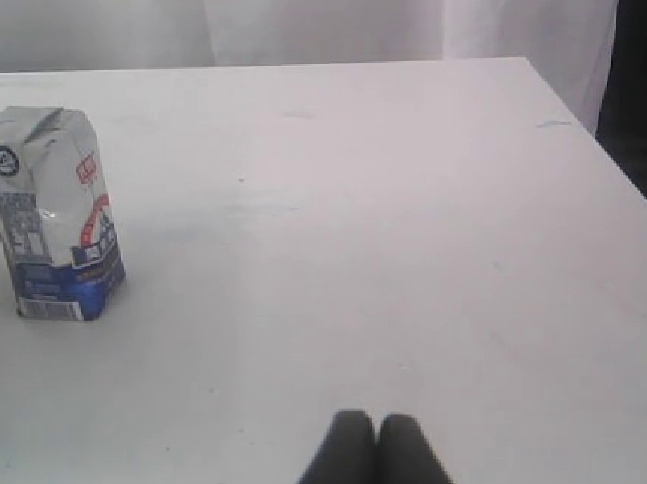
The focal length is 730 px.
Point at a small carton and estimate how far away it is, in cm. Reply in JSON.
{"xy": [36, 160], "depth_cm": 34.3}
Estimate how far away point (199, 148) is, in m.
0.570
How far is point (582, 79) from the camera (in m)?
0.849
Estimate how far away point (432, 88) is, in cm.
65.9
